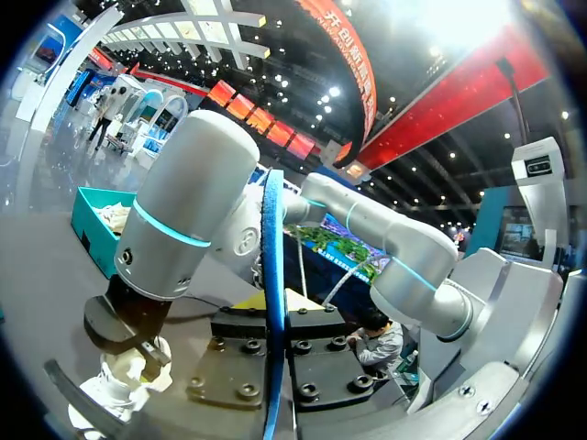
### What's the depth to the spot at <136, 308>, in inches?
5.7 inches.

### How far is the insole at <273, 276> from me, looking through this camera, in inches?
3.4 inches.

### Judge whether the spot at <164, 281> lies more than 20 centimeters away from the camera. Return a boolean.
False

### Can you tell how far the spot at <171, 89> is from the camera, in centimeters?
389.8 centimeters.

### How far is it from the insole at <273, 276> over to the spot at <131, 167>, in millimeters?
4992 millimeters.

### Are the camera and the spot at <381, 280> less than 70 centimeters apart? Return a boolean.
True

